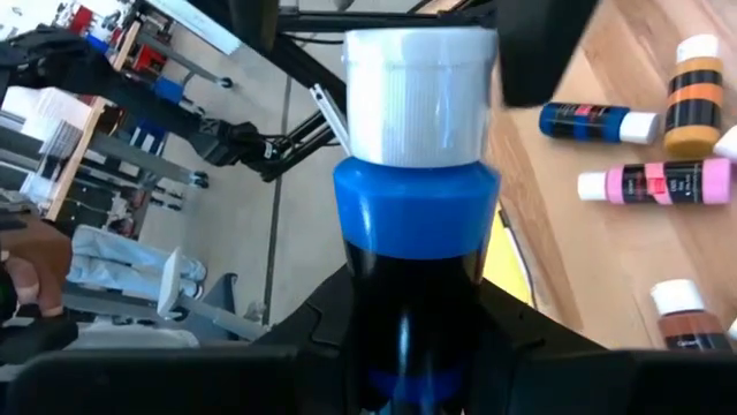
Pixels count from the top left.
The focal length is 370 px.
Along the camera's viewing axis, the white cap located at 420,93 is 6.0 cm out.
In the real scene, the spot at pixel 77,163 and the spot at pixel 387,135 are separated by 339.3 cm, point to point.
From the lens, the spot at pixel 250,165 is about 76.0 cm away.
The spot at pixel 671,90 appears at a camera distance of 31.3 cm.
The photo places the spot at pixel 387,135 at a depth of 6.3 cm.
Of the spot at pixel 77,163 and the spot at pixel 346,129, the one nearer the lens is the spot at pixel 346,129.
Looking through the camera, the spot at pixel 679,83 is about 30.7 cm away.
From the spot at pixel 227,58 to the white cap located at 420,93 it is 485.8 cm.
